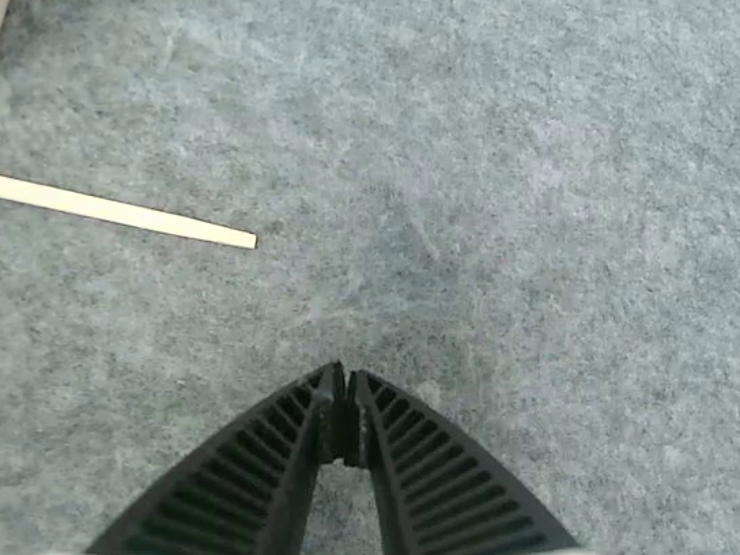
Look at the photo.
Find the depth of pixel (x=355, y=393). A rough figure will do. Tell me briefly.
Pixel (x=355, y=393) lies at roughly 123 mm from the camera.
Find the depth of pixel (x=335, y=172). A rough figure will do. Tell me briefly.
Pixel (x=335, y=172) lies at roughly 202 mm from the camera.
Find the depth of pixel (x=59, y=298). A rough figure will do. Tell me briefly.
Pixel (x=59, y=298) lies at roughly 163 mm from the camera.
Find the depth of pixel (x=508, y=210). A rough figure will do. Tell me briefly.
Pixel (x=508, y=210) lies at roughly 224 mm from the camera.
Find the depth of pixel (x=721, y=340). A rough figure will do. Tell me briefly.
Pixel (x=721, y=340) lies at roughly 238 mm from the camera.
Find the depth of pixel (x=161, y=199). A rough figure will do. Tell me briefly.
Pixel (x=161, y=199) lies at roughly 180 mm from the camera.
